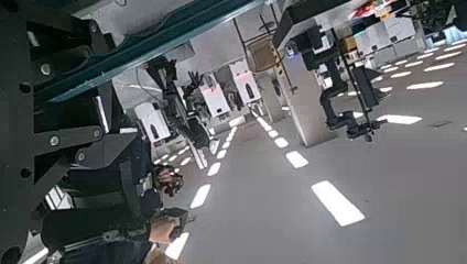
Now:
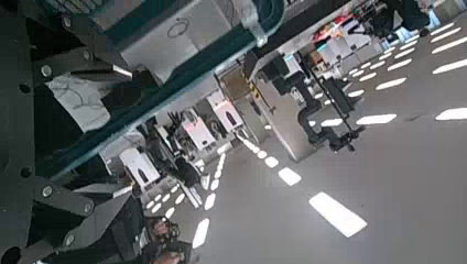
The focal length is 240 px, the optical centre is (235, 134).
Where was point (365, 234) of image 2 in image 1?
[360, 227]
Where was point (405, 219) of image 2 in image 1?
[405, 221]
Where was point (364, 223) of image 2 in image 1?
[361, 216]
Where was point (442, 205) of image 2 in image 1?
[447, 214]
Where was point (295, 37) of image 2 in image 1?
[337, 8]
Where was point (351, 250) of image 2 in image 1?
[343, 239]
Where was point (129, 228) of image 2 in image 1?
[135, 169]
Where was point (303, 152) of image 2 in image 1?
[315, 138]
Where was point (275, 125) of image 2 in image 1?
[293, 106]
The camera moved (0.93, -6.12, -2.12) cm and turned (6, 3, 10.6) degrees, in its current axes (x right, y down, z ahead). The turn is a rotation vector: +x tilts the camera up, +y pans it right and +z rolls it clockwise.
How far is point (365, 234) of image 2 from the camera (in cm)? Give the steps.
In image 1: (360, 227)
Lens distortion: small
Without the rotation = (360, 227) rotated by (-6, -3, -10.6) degrees = (367, 230)
Parallax in y = 230 - 234 = -4 px, too small to triangulate
Depth ~ 250.9 cm
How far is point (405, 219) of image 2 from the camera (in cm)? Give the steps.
In image 1: (405, 221)
Lens distortion: small
Without the rotation = (405, 221) rotated by (-6, -3, -10.6) degrees = (408, 214)
Parallax in y = 214 - 219 = -5 px, too small to triangulate
Depth ~ 236.7 cm
